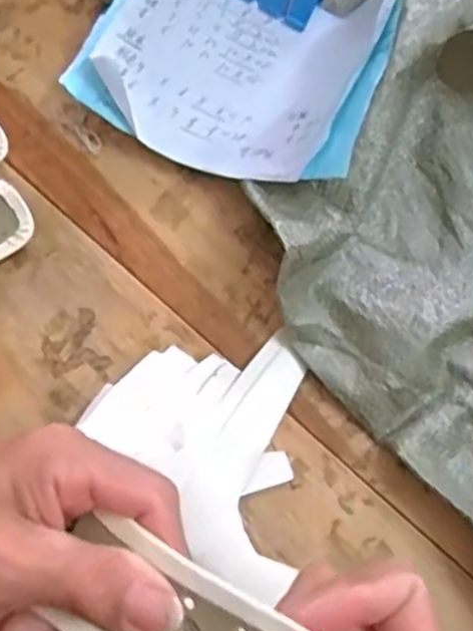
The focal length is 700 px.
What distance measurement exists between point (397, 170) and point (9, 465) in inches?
11.35

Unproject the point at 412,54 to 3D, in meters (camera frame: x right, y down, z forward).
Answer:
(0.097, -0.143, 0.384)

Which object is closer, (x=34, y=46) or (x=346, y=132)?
(x=346, y=132)

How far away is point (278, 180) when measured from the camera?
0.381m

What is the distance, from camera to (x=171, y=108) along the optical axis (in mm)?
422

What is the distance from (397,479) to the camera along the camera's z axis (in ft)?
1.243

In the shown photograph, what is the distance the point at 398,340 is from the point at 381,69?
0.147 meters

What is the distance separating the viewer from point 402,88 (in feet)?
1.272

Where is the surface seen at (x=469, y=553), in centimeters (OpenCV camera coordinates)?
(12.4, 12.6, 37.0)

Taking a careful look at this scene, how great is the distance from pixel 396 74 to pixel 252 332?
0.531 feet

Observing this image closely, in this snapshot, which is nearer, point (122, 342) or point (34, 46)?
point (122, 342)

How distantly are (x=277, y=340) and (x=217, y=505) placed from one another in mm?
95

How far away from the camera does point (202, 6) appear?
0.440 metres

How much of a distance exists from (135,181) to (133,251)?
0.045 meters

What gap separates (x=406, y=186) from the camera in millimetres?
418

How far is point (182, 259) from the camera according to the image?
1.345 feet

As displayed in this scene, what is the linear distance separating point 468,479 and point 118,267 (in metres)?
0.226

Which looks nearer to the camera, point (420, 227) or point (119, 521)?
point (119, 521)

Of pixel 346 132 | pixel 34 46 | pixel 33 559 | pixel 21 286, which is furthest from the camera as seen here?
pixel 34 46

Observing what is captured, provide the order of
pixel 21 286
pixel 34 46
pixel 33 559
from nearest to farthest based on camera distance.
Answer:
1. pixel 33 559
2. pixel 21 286
3. pixel 34 46

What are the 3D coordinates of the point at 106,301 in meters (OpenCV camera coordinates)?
(-0.075, -0.008, 0.405)

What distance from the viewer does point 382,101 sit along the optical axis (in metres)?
0.380

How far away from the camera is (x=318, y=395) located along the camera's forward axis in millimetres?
389
